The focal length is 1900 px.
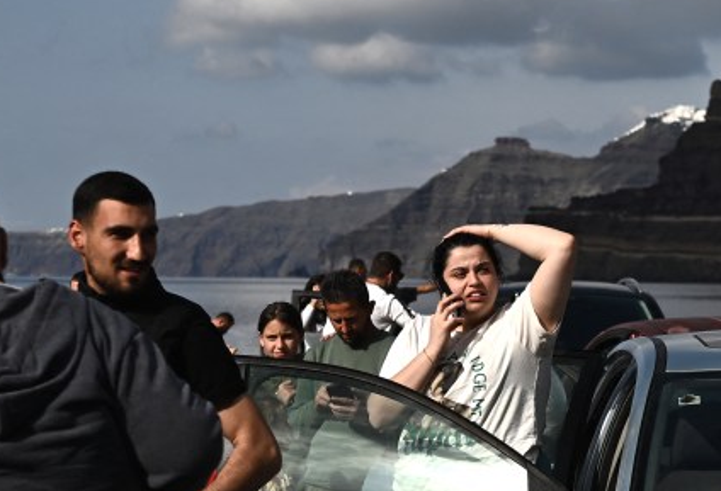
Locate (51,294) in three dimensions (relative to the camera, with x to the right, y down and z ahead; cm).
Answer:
(-49, 8, 306)

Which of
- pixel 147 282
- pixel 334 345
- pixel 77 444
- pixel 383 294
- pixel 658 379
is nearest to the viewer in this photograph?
pixel 77 444

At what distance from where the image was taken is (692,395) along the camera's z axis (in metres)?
4.97

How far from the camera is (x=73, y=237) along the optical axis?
4.31 meters

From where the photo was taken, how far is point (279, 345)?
9.31 m

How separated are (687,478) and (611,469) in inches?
13.6

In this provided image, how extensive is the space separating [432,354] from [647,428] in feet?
4.40

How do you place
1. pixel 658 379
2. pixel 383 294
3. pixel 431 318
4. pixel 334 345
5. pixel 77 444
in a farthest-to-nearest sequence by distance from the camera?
pixel 383 294
pixel 334 345
pixel 431 318
pixel 658 379
pixel 77 444

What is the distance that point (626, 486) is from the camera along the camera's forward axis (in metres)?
4.67

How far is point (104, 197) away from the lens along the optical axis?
4117 millimetres

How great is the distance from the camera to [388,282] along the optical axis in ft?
49.6

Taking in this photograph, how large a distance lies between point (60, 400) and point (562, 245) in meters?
3.52

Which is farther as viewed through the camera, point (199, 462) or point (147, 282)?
point (147, 282)

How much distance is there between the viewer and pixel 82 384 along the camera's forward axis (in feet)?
9.86

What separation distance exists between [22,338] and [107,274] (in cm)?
111

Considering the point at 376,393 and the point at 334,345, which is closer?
the point at 376,393

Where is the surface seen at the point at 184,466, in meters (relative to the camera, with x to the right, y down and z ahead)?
(-0.28, 0.36, 3.06)

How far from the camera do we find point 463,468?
200 inches

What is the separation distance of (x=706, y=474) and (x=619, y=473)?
23cm

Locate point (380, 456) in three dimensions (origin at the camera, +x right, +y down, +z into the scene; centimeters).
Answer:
(5, 57, 509)

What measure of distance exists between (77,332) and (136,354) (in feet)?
0.34

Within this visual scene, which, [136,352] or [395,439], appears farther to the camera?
[395,439]

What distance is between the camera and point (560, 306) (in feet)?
19.9
